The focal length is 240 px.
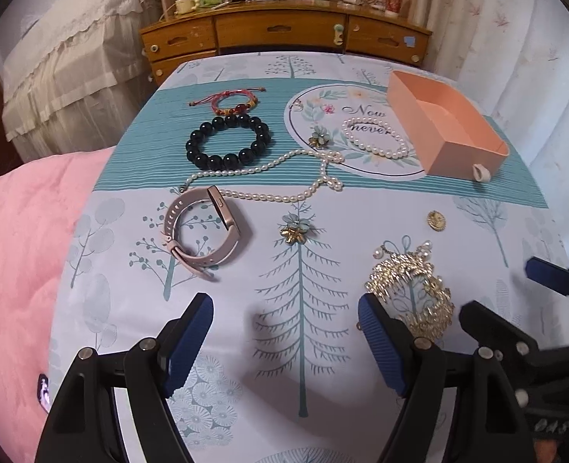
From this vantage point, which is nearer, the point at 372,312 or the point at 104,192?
the point at 372,312

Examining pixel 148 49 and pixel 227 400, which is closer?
pixel 227 400

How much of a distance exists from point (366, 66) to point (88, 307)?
0.556 meters

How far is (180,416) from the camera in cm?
11.4

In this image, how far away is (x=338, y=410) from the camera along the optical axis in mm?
119

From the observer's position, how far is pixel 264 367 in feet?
0.443

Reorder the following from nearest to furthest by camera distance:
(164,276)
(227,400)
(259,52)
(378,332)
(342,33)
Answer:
1. (378,332)
2. (227,400)
3. (164,276)
4. (259,52)
5. (342,33)

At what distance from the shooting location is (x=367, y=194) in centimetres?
20.1

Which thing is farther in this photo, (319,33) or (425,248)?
(319,33)

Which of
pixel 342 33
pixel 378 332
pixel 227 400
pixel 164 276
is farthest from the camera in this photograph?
pixel 342 33

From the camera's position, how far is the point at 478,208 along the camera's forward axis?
7.65 inches

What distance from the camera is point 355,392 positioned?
125mm

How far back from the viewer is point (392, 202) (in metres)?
0.197

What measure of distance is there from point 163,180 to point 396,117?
0.297 m

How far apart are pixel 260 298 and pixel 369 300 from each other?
79 mm

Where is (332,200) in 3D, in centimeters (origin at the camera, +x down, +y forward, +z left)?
(-2.7, 19.9, -4.1)

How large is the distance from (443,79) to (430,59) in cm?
43.3

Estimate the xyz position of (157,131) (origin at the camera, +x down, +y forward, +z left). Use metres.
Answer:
(-0.129, 0.258, 0.166)

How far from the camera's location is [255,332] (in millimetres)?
147

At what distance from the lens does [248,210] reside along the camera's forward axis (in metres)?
0.194

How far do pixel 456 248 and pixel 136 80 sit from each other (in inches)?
50.53

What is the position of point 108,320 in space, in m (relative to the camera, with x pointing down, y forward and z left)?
(0.073, 0.145, 0.145)

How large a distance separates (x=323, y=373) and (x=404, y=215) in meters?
0.145
